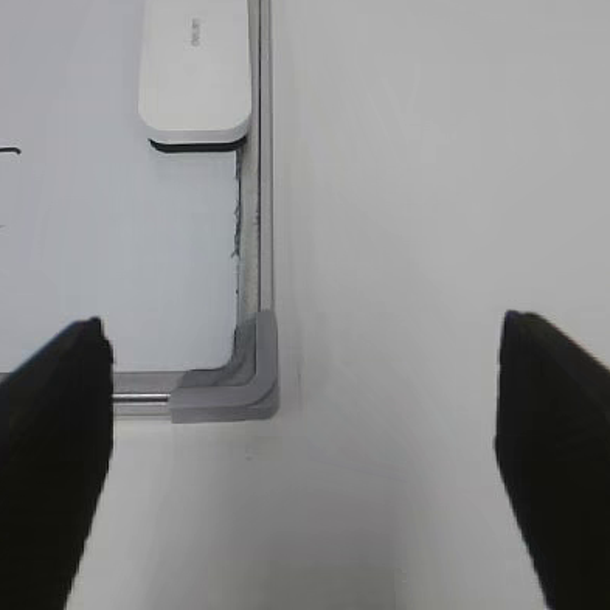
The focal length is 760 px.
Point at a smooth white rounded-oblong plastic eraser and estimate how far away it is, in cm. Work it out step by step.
Position in the image: (194, 75)
Opposite edges: (140, 60), (249, 60)
Apparent size = 249 - 140 = 109 px
True size: about 6.2 cm
Distance from the camera = focal length * true size / apparent size = 760 * 6.2 / 109 = 43.2 cm
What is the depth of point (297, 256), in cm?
39.5
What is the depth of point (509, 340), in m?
0.114
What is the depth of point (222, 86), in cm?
42.6
